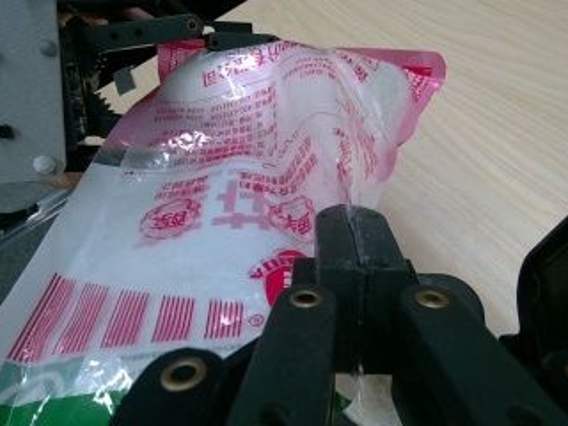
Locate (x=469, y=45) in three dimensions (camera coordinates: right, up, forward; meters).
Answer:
(0.167, 0.151, 0.333)

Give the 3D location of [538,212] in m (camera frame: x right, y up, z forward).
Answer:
(0.169, 0.001, 0.242)

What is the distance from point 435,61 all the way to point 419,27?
22.9 cm

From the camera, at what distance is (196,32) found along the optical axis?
16.8 centimetres

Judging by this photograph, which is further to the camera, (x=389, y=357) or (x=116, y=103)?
(x=116, y=103)

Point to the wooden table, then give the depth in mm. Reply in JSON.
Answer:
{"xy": [561, 98], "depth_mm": 280}

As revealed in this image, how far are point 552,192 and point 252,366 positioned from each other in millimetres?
268

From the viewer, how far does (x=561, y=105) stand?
0.907ft

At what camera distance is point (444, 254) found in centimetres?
24.7

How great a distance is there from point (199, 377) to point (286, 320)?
17 mm

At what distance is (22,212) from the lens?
1.366 m

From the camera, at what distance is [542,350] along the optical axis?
12.4 cm

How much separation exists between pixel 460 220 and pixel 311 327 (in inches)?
8.79

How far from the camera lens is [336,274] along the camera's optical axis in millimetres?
80

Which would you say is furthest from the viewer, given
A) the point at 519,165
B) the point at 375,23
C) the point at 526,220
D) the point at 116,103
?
the point at 116,103

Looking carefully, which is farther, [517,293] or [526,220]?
[526,220]

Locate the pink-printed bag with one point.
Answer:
(231, 203)

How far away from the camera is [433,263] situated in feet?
0.808

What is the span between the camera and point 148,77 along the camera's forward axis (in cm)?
43.9
